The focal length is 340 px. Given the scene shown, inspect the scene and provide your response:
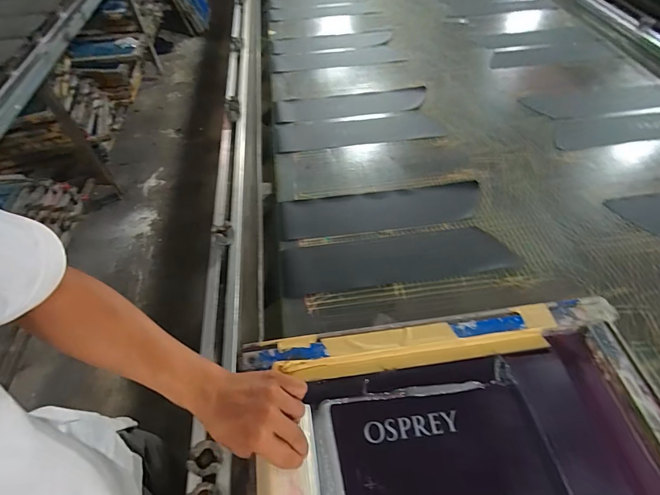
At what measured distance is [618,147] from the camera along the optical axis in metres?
0.83

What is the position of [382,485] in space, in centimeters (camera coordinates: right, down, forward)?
(6.6, 29.9, 43.3)

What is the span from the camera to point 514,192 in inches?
28.86

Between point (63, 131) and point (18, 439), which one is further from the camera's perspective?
point (63, 131)

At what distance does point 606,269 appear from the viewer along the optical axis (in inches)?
24.23

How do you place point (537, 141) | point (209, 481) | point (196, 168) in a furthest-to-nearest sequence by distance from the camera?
1. point (196, 168)
2. point (537, 141)
3. point (209, 481)

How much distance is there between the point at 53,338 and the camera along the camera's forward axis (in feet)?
1.13

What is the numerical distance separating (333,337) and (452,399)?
0.19 meters

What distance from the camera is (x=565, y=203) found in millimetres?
713

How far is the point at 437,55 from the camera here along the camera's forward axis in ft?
3.94

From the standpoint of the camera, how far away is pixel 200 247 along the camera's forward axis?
1779 millimetres

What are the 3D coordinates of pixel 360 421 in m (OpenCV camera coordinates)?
(0.043, 0.240, 0.477)

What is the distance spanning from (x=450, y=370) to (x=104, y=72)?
7.984 feet

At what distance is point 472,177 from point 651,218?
1.136ft

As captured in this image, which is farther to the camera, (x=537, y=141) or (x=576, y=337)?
(x=537, y=141)

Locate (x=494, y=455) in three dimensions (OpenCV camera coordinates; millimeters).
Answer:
(213, 269, 447)

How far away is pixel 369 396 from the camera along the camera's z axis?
495 mm

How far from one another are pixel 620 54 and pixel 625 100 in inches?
10.64

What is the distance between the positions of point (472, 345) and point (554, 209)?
0.37m

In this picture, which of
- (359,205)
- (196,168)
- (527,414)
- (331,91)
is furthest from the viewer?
(196,168)

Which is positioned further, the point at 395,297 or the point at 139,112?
the point at 139,112

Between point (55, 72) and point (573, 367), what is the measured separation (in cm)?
215.5

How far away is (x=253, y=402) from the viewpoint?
356mm
